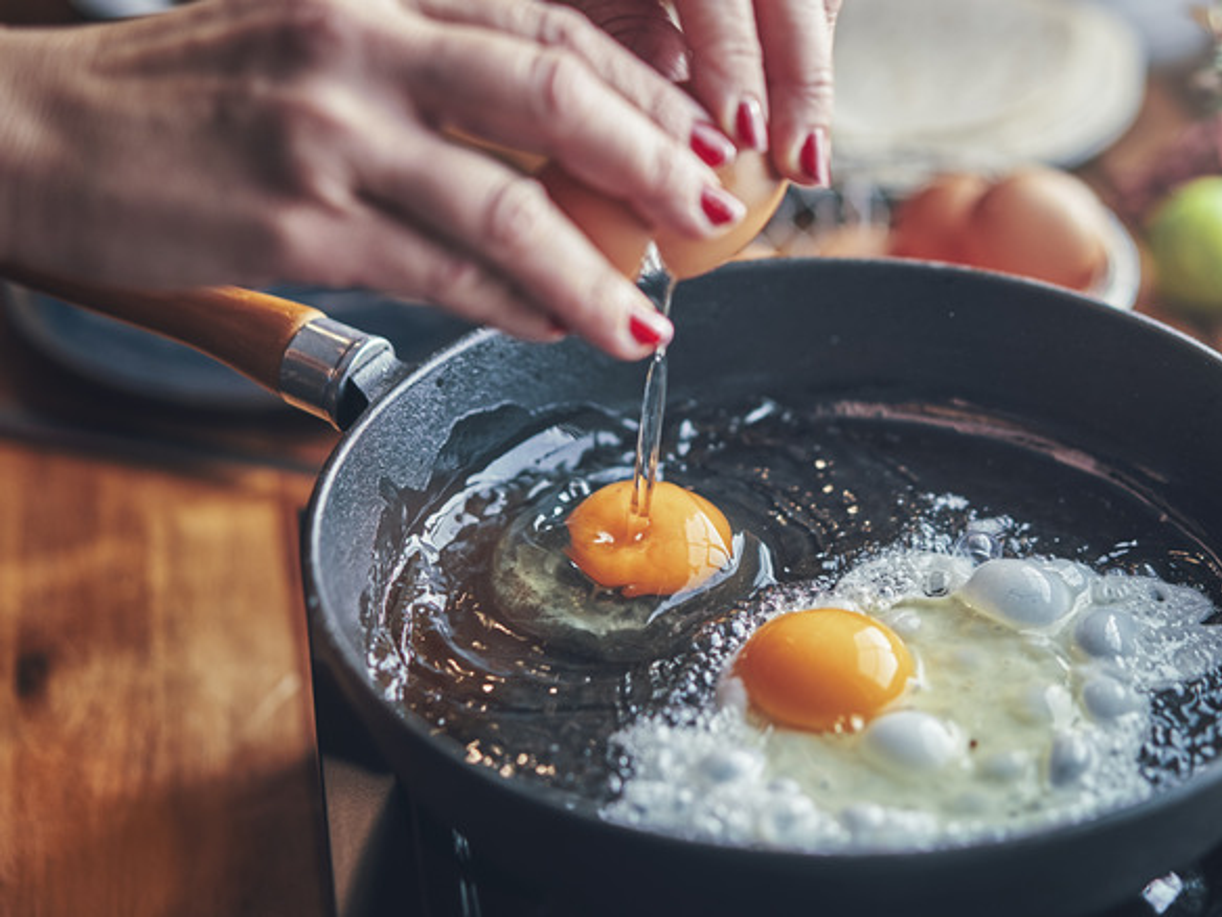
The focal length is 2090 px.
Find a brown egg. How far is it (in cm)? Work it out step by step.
Position in the image: (670, 245)
Opposite edges: (576, 222), (775, 210)
Size in pixels = sqrt((775 - 576)^2 + (222 - 210)^2) = 199 px
Actual size ≈ 5.3 cm
Depth = focal length * actual size / size in pixels = 2090 * 5.3 / 199 = 55.7 cm
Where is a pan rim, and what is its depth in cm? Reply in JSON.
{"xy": [1181, 794], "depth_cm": 48.7}
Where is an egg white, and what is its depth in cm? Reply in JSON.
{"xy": [955, 725], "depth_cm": 58.0}
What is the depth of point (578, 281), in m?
0.510
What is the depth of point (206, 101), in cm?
49.2
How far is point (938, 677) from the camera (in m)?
0.600
